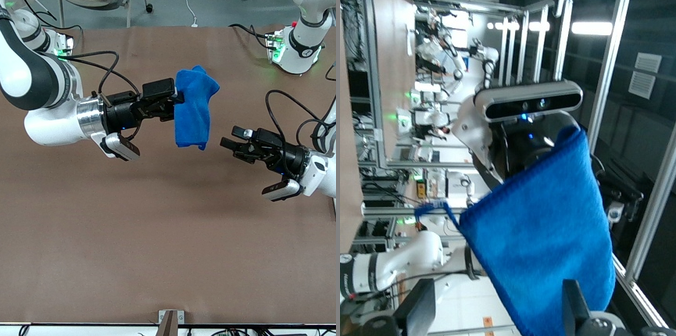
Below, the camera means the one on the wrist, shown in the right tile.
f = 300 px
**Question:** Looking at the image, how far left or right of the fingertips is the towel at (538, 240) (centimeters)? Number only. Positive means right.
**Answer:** 2.6

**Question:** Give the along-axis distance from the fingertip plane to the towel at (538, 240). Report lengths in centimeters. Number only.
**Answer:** 6.7

